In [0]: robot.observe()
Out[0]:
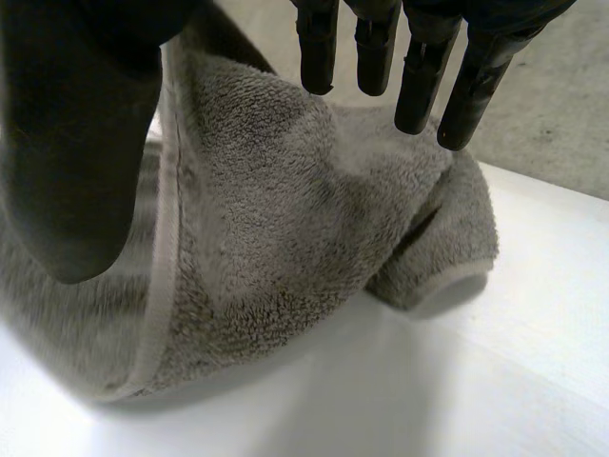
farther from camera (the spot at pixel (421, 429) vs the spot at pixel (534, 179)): spot at pixel (534, 179)
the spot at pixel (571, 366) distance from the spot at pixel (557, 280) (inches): 4.1
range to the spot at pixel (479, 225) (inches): 9.7
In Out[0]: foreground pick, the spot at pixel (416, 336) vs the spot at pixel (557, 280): spot at pixel (416, 336)
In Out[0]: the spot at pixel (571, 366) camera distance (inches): 7.9
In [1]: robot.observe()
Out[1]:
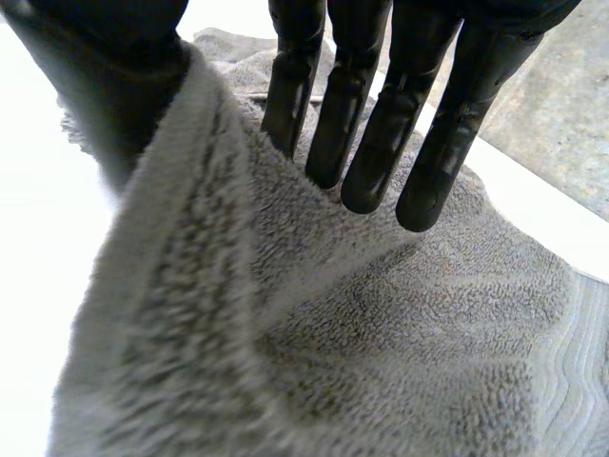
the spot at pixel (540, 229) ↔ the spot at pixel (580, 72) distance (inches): 10.7
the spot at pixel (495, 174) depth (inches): 19.8
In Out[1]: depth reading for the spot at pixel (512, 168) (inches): 21.5
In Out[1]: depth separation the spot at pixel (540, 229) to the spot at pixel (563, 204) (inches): 3.0
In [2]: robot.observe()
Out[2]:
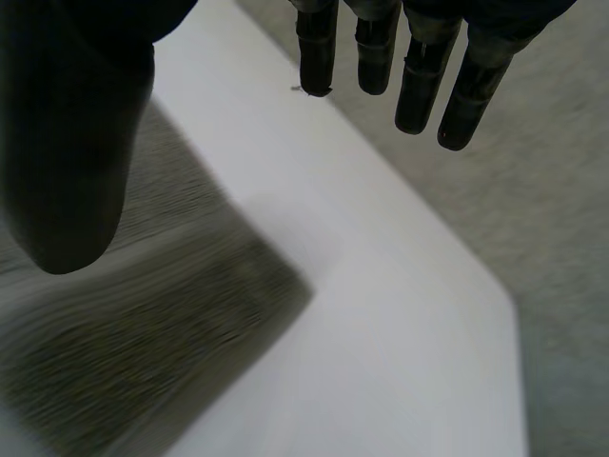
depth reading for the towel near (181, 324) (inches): 9.0
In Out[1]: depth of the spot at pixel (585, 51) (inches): 20.5
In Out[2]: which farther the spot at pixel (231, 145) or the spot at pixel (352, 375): spot at pixel (231, 145)
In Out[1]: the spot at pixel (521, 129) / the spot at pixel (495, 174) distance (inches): 6.1
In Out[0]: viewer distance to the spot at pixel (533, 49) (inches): 23.3
